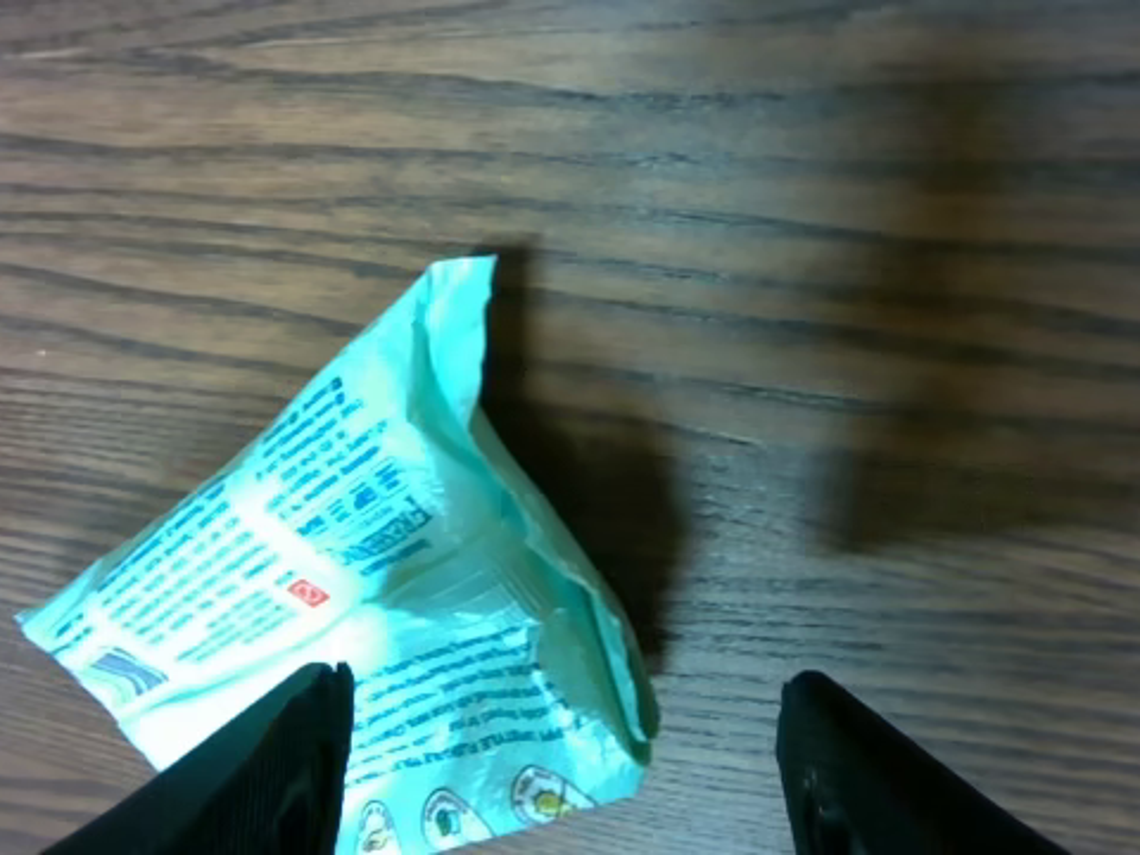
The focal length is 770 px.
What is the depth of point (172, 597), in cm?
11.3
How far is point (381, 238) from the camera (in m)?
0.110
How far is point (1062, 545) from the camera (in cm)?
10.0
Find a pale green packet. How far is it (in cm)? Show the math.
Pixel: (369, 549)
Opposite edges: (254, 441), (568, 810)
Size in pixels = sqrt((568 - 254)^2 + (810 - 441)^2) = 485 px
Actual size: about 6.7 cm
Distance = focal length * actual size / size in pixels = 770 * 6.7 / 485 = 10.6 cm
